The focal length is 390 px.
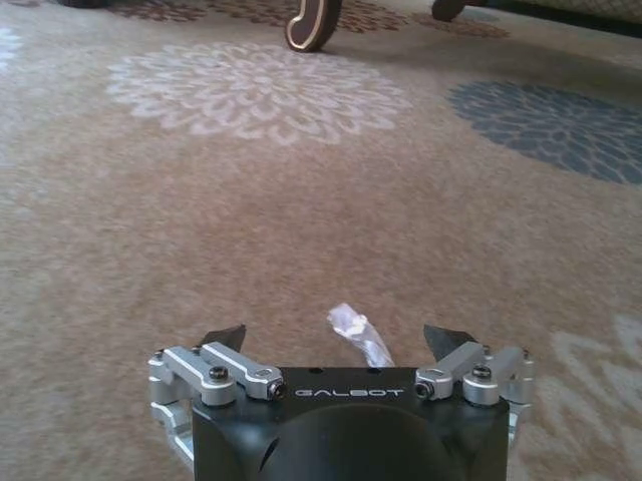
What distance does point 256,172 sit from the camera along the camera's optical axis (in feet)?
1.25

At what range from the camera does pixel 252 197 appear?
35.0 cm

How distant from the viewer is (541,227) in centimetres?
36.2

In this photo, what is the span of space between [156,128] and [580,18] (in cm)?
158.9

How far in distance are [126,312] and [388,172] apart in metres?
0.28

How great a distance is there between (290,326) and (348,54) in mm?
655

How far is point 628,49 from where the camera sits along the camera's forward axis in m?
1.09

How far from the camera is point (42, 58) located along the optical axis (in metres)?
0.57

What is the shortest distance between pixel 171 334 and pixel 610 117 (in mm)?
733

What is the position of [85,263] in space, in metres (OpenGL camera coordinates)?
(-0.159, -0.014, -0.270)

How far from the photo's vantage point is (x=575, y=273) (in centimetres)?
31.6

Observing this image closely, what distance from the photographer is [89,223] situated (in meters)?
0.30

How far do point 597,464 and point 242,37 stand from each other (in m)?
0.83

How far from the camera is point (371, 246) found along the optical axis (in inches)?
12.45

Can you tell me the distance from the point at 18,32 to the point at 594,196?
87.9 cm

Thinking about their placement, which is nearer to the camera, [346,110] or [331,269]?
[331,269]

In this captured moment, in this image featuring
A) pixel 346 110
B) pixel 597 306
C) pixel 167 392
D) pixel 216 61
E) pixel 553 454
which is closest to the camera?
pixel 167 392

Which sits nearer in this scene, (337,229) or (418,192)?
(337,229)

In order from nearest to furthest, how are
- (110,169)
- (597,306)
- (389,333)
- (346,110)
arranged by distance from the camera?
(389,333), (597,306), (110,169), (346,110)

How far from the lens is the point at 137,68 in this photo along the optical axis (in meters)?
0.57

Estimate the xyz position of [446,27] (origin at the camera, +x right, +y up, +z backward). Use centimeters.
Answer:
(36.4, 59.8, -107.6)

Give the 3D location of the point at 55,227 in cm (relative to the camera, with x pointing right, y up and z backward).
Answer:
(-19.6, 1.1, -29.4)

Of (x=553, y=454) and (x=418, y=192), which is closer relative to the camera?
(x=553, y=454)
